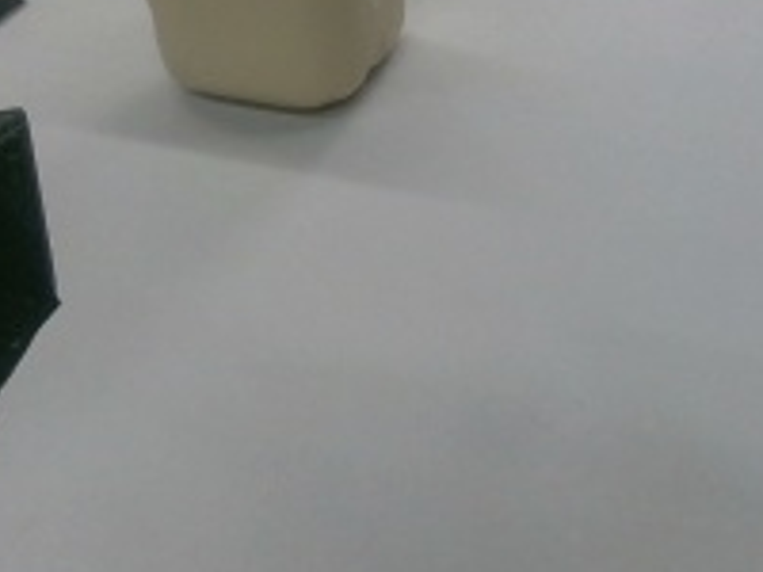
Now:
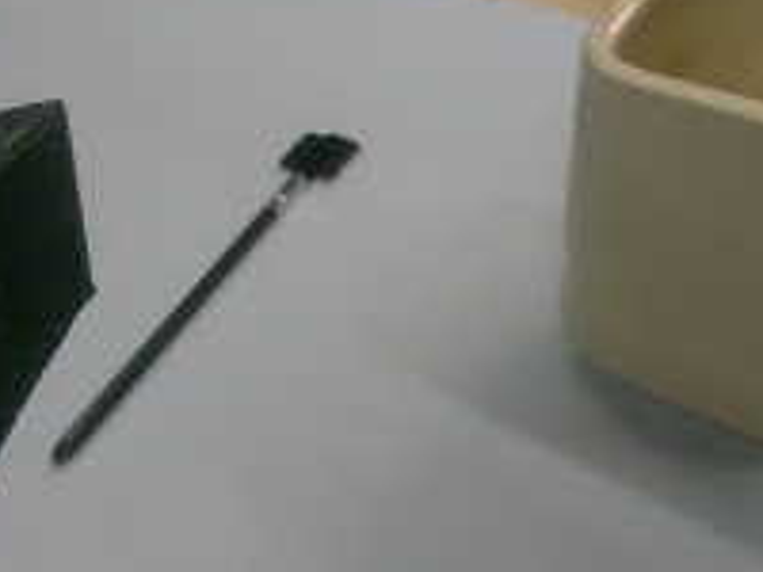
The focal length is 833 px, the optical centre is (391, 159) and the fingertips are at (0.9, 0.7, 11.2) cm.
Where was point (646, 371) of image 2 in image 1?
[223, 79]
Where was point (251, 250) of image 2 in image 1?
out of view
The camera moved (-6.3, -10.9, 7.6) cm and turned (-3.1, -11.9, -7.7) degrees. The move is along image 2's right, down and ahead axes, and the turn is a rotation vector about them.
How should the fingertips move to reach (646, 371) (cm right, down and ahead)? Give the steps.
Match in image 1: (223, 79)
Lens distortion: small
Corrected for the turn = (223, 79) rotated by (3.1, 11.9, 7.7) degrees = (412, 25)
Disparity in y = 25 - 371 = -346 px
Pixels from centre = 25 - 159 = -134 px
Depth = (focal length · move down - pixels from centre · move ahead) / disparity = (833 · (-10.9) - (-134) · 7.6) / (-346) = (-9079.7 - (-1018.4)) / (-346) = -8061.3 / (-346) = 23.3 cm
Right of the camera = (x - centre x) · depth / focal length = (646 - 391) · 23.3 / 833 = 7.1 cm
Down from the camera = (y - centre y) · depth / focal length = (371 - 159) · 23.3 / 833 = 5.9 cm
Offset = (right, down, depth) - fingertips = (7.1, 5.9, 23.3) - (0.9, 0.7, 11.2) = (6.2, 5.2, 12.1) cm
If I closed now, would that point be between the fingertips? no
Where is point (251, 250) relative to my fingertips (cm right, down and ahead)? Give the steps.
Match in image 1: out of view, so can't triangulate
Estimated depth ≈ 29.9 cm
Right of the camera = (x - centre x) · depth / focal length = (251 - 391) · 29.9 / 833 = -5.0 cm
Down from the camera = (y - centre y) · depth / focal length = (250 - 159) · 29.9 / 833 = 3.3 cm
Offset = (right, down, depth) - fingertips = (-5.0, 3.3, 29.9) - (0.9, 0.7, 11.2) = (-5.9, 2.6, 18.7) cm
If I closed now, would that point be between the fingertips? no
